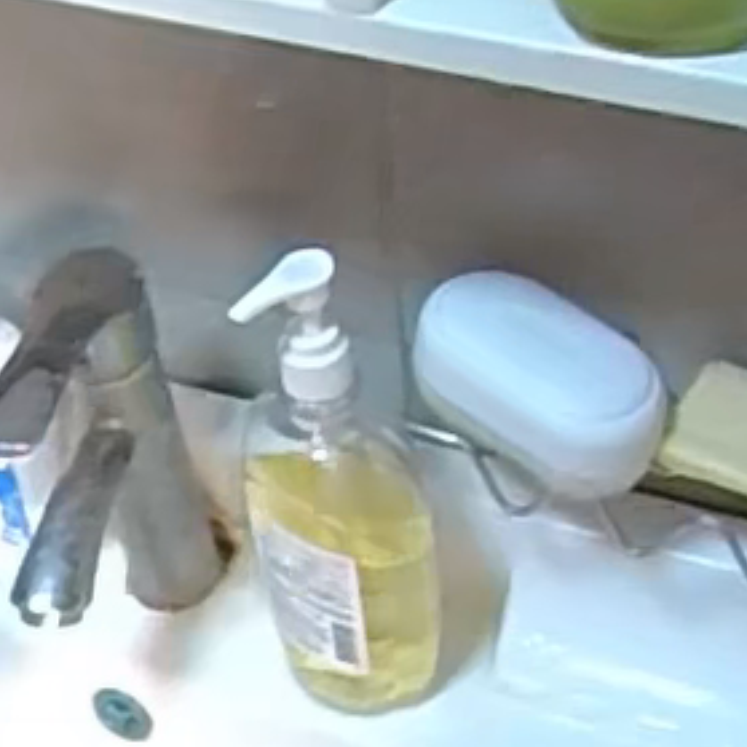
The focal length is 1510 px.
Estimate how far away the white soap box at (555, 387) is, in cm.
55.5
